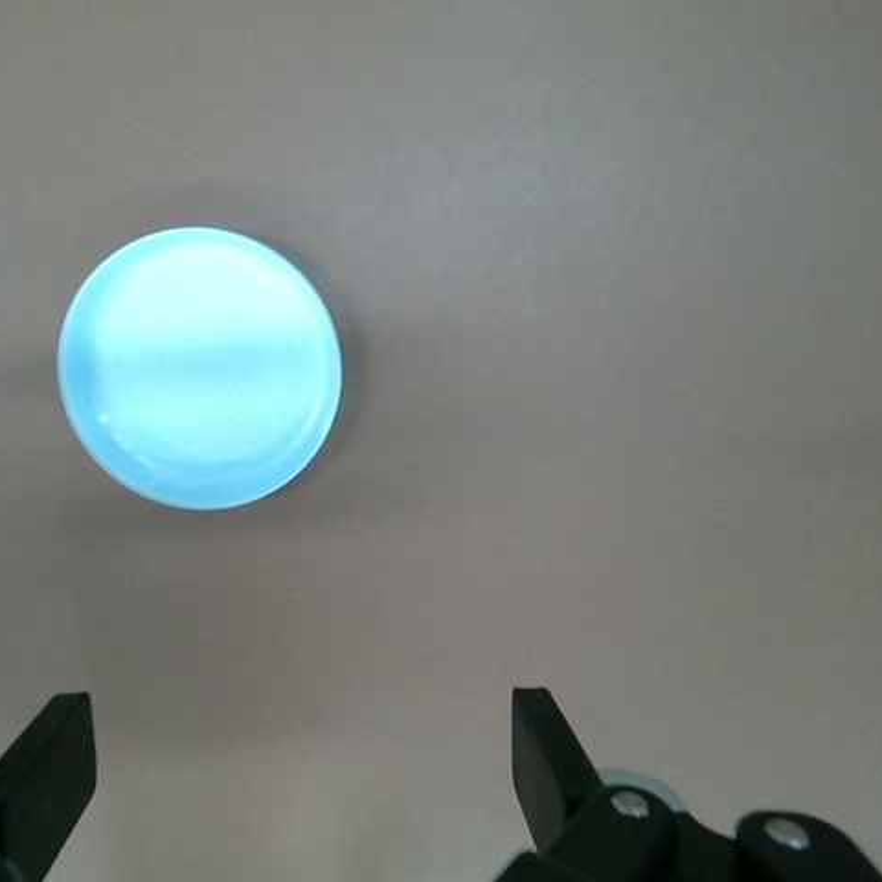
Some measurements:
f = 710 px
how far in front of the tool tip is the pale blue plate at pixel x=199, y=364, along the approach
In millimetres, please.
333
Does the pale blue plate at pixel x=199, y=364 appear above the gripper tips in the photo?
yes
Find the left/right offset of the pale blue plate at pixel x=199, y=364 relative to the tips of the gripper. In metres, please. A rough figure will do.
left: 0.09
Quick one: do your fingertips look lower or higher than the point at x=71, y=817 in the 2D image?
higher
